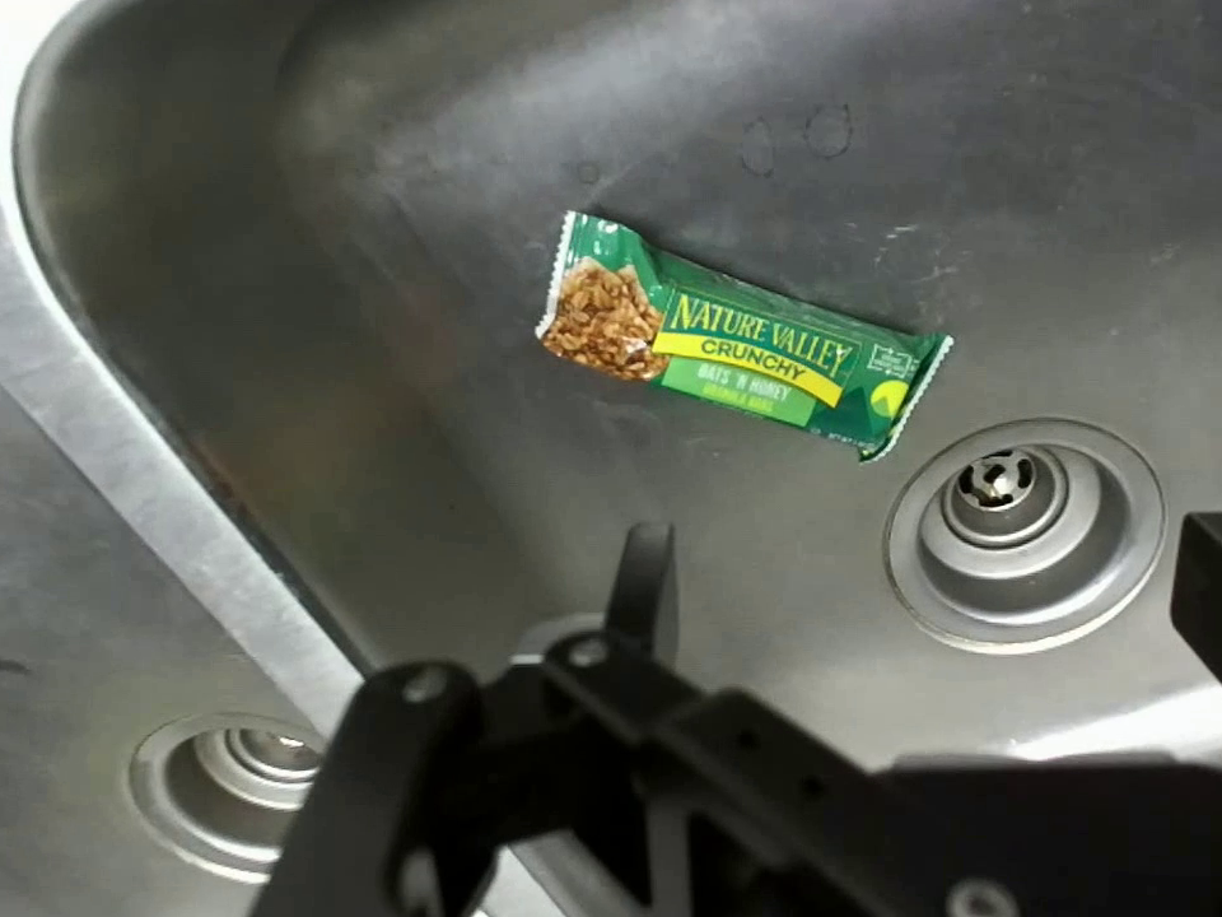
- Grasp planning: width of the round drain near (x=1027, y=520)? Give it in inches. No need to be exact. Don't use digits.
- four inches
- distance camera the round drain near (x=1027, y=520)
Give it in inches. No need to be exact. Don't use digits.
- sixteen inches
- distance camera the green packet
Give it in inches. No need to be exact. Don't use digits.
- twelve inches
